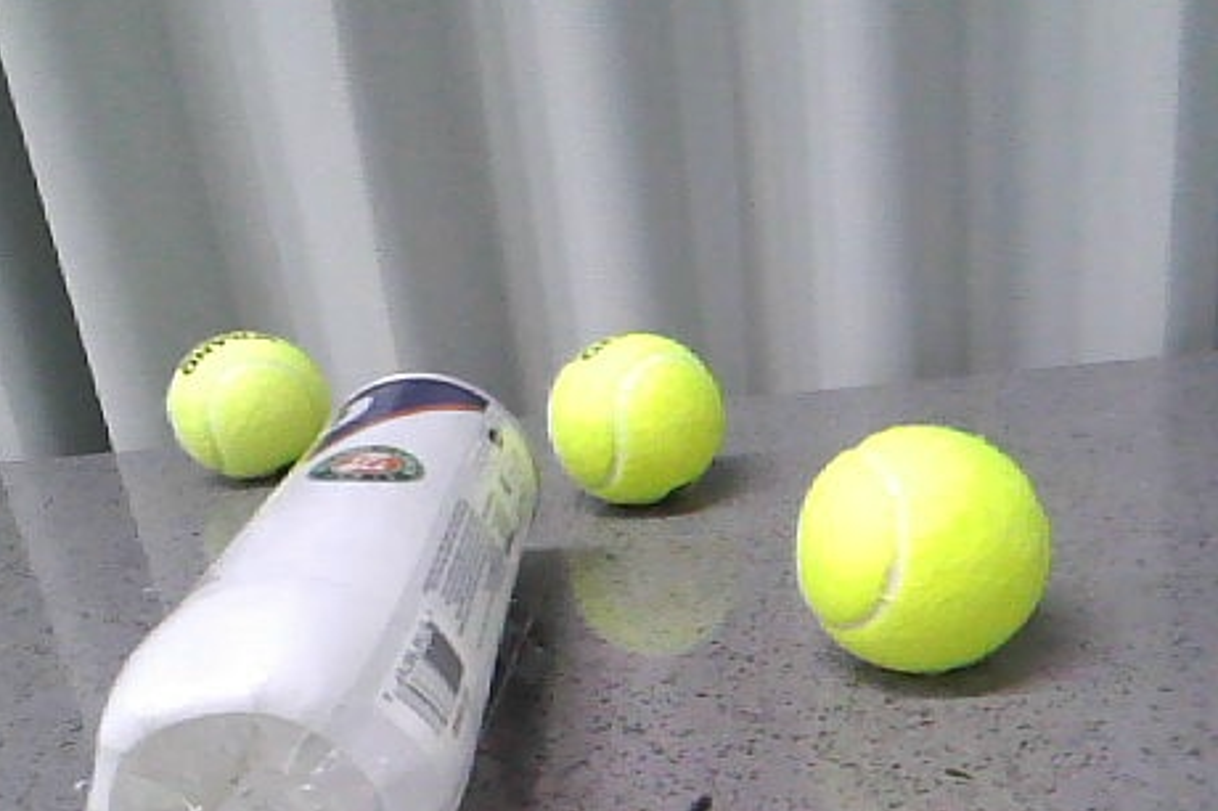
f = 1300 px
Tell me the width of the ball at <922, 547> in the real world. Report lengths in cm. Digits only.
6.7
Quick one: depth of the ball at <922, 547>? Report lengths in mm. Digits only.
325
